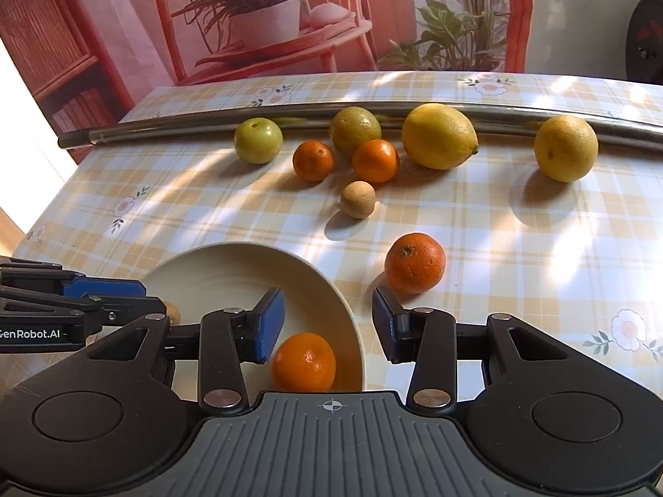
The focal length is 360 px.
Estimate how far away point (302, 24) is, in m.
0.64
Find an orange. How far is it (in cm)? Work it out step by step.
Position in the image: (374, 160)
Opposite edges: (354, 169), (397, 154)
Size in pixels = √((397 − 354)² + (169 − 154)²) = 46 px
Actual size ≈ 3.7 cm
Distance from the camera = focal length × actual size / size in pixels = 360 × 3.7 / 46 = 29.0 cm
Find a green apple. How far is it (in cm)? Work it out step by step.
Position in the image: (258, 139)
Opposite edges: (234, 141), (282, 141)
Size in pixels = 282 − 234 = 48 px
Actual size ≈ 4.7 cm
Distance from the camera = focal length × actual size / size in pixels = 360 × 4.7 / 48 = 35.2 cm
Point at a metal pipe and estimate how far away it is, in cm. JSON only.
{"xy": [488, 117], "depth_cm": 29.5}
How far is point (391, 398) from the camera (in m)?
0.06
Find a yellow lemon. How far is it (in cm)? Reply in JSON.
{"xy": [438, 136], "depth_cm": 26.1}
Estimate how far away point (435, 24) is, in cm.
72.7
